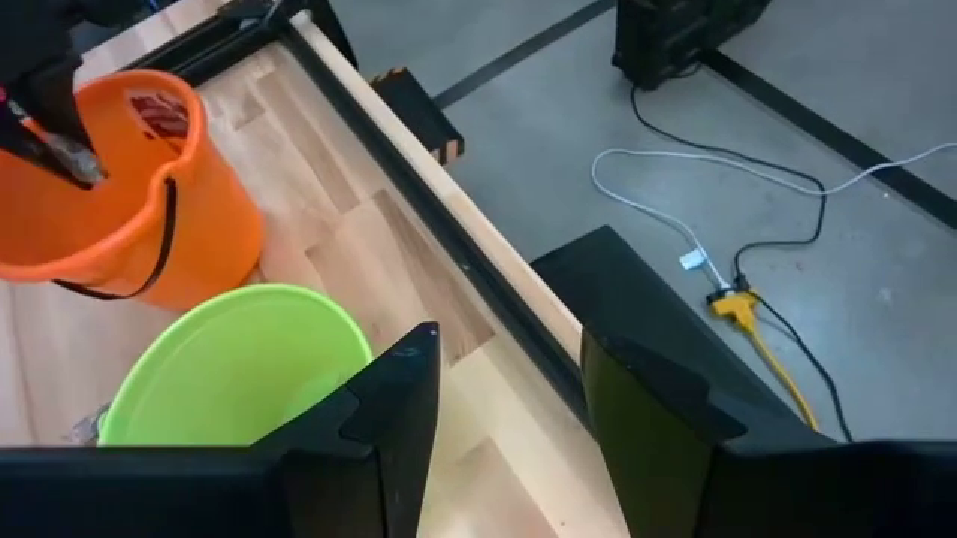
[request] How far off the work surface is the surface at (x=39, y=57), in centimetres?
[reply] It's 18.9 cm up.
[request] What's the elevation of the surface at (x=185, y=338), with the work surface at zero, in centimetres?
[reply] It's 10.7 cm up.
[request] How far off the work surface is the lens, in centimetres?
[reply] It's 33.1 cm up.
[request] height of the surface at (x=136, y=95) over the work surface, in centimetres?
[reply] Its height is 11.9 cm.
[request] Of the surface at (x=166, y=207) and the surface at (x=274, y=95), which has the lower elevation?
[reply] The surface at (x=274, y=95) is lower.
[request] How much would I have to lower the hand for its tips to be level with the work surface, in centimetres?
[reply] I'd estimate 22.5 cm.
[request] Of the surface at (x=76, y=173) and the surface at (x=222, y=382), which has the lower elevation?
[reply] The surface at (x=222, y=382) is lower.
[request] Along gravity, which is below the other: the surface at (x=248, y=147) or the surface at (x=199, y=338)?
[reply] It's the surface at (x=248, y=147).
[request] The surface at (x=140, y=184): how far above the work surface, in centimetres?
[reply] It's 5.6 cm up.
